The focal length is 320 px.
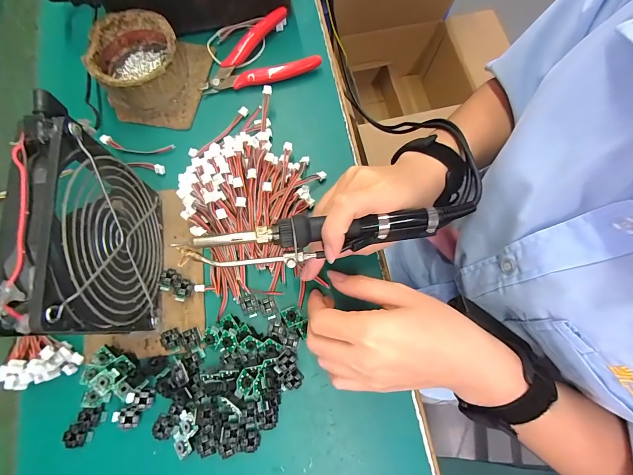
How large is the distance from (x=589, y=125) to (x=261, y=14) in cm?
32.2

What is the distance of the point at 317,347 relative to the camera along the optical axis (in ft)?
0.760

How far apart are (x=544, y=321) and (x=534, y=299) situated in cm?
1.6

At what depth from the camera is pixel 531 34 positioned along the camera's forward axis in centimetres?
28.8

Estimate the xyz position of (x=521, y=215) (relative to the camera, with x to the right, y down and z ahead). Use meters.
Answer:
(0.150, -0.016, 0.234)

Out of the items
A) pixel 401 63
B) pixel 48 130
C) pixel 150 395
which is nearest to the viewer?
pixel 48 130

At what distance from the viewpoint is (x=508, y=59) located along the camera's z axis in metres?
0.309

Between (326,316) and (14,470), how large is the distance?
0.864 ft

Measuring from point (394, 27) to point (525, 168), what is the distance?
40.08 inches

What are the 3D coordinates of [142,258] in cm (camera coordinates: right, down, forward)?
(-13.4, 1.6, 24.8)

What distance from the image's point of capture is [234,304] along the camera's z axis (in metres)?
0.273

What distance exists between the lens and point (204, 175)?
27.1cm

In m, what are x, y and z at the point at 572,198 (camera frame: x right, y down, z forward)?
(0.165, -0.025, 0.207)

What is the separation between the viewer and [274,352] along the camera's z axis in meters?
0.254

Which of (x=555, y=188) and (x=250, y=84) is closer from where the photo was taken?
(x=555, y=188)

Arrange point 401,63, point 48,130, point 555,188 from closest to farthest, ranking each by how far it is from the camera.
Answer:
point 48,130 < point 555,188 < point 401,63

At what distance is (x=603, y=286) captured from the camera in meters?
0.184

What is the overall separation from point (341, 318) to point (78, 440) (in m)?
0.219

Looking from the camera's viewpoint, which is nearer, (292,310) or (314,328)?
(314,328)

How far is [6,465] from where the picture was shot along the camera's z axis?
0.793 ft

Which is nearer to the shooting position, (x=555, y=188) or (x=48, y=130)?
(x=48, y=130)

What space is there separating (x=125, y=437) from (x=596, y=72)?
41.2cm

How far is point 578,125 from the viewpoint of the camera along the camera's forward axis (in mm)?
207
